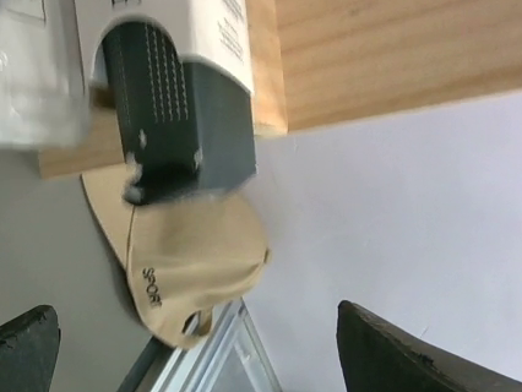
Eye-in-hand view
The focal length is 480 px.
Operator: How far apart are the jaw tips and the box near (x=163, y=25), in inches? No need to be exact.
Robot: About 3 inches from the box near (x=163, y=25).
